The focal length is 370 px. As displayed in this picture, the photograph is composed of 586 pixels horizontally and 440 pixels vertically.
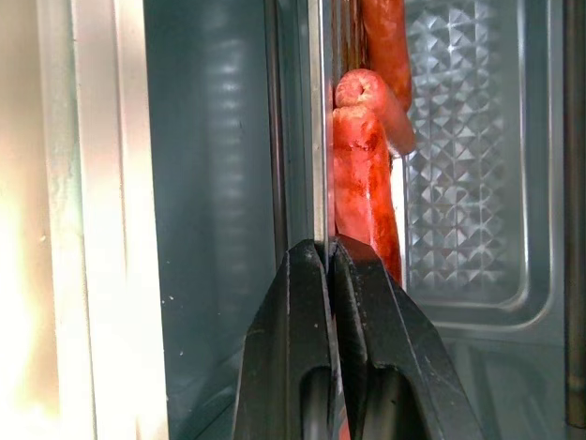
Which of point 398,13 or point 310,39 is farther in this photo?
point 398,13

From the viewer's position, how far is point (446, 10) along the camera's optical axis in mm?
238

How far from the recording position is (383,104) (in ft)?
0.35

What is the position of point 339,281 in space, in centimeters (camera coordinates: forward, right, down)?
(7.7, 1.0, 1.3)

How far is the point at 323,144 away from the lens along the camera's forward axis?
3.74 inches

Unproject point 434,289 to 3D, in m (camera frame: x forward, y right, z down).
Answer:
(0.233, 0.089, 0.044)

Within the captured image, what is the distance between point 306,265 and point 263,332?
1.8 cm

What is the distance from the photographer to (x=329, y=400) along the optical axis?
0.199 feet

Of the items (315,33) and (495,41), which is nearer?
(315,33)

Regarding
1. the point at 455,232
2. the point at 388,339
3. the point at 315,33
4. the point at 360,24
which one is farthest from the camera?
the point at 455,232

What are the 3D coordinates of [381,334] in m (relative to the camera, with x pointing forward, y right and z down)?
(0.062, 0.015, 0.019)

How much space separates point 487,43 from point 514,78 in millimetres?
28

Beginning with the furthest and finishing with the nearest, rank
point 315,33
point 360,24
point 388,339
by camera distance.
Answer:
point 360,24, point 315,33, point 388,339

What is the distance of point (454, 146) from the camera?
23.1 centimetres

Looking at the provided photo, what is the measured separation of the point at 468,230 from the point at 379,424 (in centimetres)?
18.8

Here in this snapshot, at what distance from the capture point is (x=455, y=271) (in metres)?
0.23

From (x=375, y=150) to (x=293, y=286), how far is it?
4.7 centimetres

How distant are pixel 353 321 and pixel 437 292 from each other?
186 millimetres

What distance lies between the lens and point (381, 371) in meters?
0.06

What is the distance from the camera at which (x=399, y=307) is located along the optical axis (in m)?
0.07

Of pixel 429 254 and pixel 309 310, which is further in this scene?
pixel 429 254

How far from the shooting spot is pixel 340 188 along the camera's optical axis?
0.328ft
